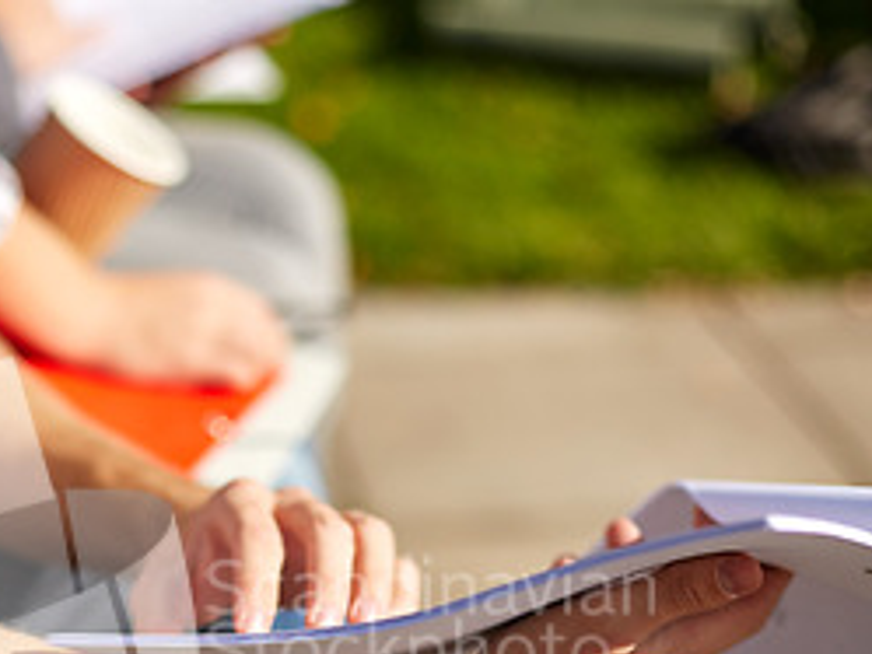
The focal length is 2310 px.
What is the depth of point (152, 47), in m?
1.446
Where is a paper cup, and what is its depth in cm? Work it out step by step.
Position in the image: (96, 162)
Edges: (78, 246), (113, 89)
Apparent span = √((113 - 78)² + (246 - 89)²) = 161 px
True span ≈ 9.4 cm
Distance = focal length · true span / apparent span = 2310 · 9.4 / 161 = 134.9 cm
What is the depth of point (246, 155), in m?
1.549
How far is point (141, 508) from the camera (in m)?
1.121
